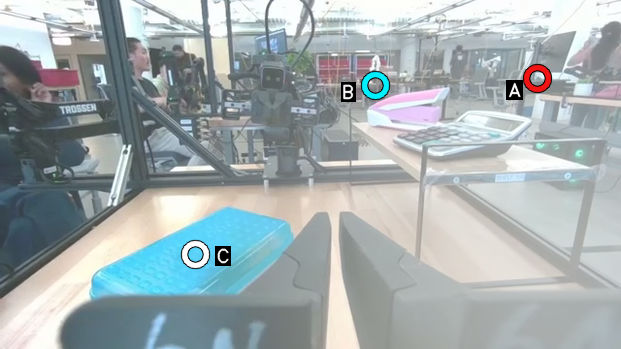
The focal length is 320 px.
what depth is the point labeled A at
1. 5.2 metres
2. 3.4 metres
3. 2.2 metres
2
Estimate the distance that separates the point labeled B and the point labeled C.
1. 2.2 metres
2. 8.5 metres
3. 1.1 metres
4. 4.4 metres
4
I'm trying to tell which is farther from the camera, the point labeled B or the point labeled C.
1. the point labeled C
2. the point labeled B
2
